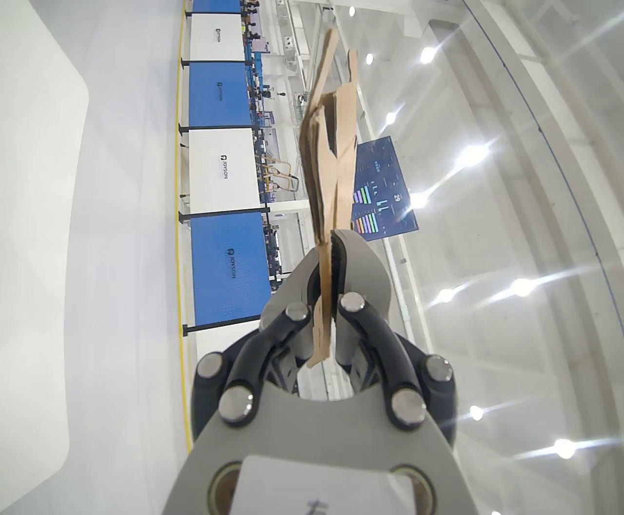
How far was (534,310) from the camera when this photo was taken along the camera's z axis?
303.2cm

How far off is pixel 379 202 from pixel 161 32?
13.066ft

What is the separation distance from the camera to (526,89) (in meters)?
2.696

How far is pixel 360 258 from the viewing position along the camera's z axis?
0.341 ft

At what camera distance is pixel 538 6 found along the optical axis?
103.59 inches

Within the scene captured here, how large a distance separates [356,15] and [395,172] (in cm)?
428.2

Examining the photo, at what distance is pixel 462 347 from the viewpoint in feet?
12.527

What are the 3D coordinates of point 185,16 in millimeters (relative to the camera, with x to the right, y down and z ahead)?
(-2562, -4362, 4001)

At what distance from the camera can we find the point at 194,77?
155.47 inches

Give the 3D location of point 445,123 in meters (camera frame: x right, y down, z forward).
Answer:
(2.032, -2.039, 3.753)

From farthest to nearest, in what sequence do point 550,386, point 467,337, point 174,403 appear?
point 467,337, point 550,386, point 174,403

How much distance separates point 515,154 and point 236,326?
440.6 centimetres

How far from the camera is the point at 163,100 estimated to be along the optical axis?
3069mm

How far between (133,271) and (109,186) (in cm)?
74.7

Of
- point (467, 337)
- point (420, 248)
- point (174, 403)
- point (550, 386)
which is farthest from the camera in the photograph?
point (420, 248)

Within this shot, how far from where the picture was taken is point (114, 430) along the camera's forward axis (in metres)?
1.446

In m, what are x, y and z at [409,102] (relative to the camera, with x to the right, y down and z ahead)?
(1.633, -2.694, 4.244)

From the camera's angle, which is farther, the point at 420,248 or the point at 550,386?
the point at 420,248

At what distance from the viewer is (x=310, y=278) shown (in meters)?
0.104

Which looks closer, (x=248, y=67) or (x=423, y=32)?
(x=423, y=32)

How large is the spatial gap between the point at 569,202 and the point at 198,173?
504.4cm

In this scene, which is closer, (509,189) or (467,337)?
(509,189)

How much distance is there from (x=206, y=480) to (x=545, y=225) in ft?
13.566
